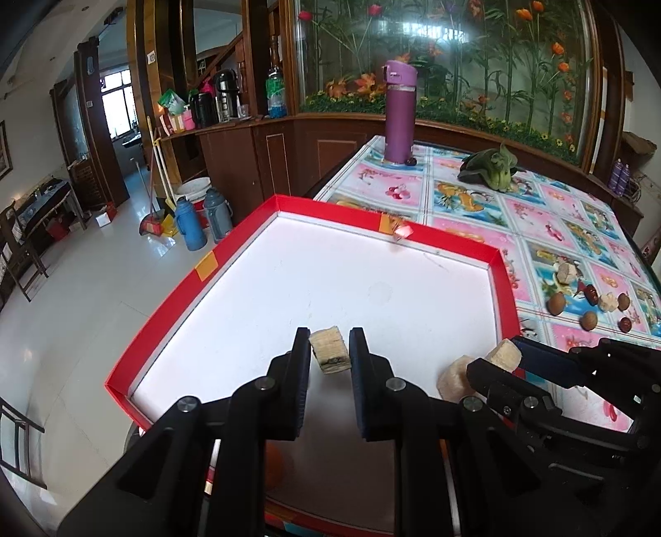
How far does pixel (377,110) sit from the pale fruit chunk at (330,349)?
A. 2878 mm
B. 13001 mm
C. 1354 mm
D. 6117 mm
C.
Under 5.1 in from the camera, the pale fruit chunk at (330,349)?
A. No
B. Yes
B.
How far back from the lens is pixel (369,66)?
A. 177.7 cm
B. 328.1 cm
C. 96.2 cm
C.
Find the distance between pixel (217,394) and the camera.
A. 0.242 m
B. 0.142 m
B.
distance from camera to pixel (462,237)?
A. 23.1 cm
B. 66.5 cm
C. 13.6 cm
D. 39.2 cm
A.
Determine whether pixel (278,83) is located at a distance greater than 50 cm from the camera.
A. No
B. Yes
B.
